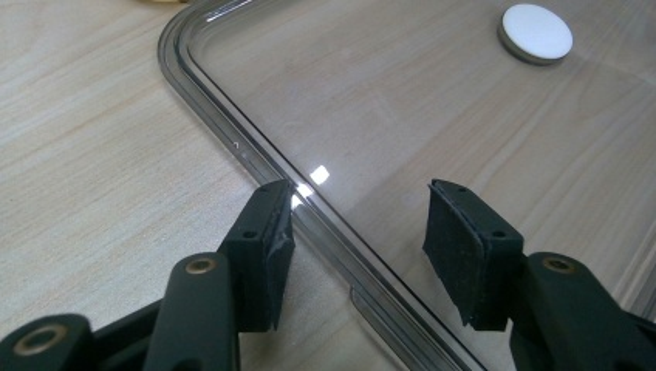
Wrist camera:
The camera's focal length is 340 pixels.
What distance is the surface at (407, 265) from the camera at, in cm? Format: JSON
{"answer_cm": 11}
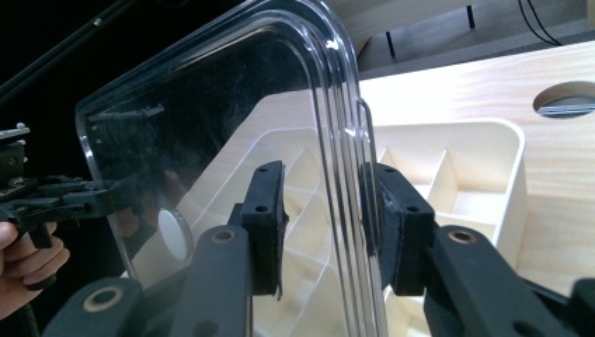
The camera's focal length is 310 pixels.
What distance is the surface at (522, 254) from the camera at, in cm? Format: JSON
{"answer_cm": 22}
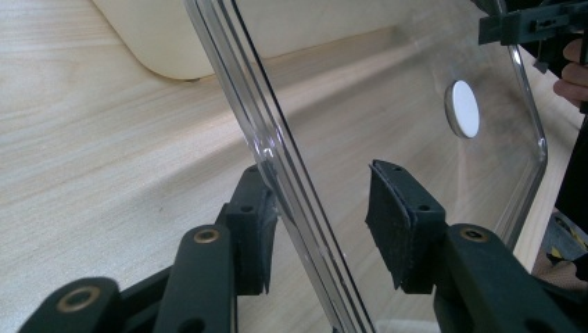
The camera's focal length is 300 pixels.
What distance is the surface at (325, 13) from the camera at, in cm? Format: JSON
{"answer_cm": 21}
